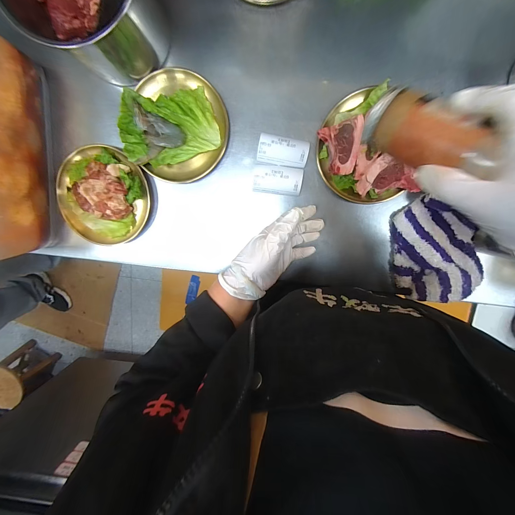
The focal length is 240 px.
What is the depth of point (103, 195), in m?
0.39
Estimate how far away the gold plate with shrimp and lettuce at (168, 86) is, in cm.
38.9
